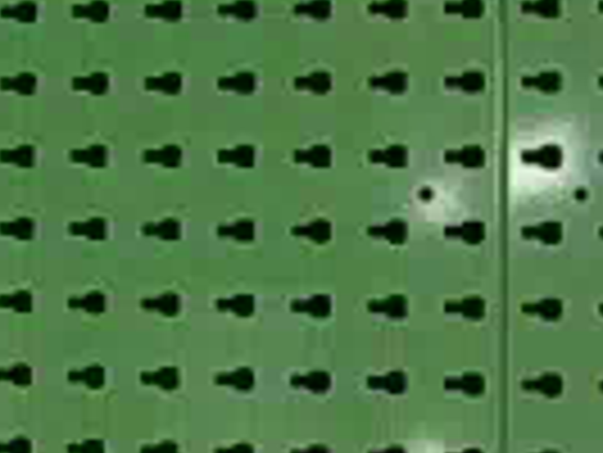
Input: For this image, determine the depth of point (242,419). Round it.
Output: Roughly 67 cm
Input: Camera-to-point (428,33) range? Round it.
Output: Roughly 70 cm
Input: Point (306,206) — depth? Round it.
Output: Roughly 69 cm
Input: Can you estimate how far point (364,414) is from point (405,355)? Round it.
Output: Roughly 5 cm
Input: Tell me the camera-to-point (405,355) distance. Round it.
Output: Roughly 68 cm
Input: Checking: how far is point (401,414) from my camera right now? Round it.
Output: Roughly 68 cm
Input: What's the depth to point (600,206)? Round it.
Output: Roughly 70 cm
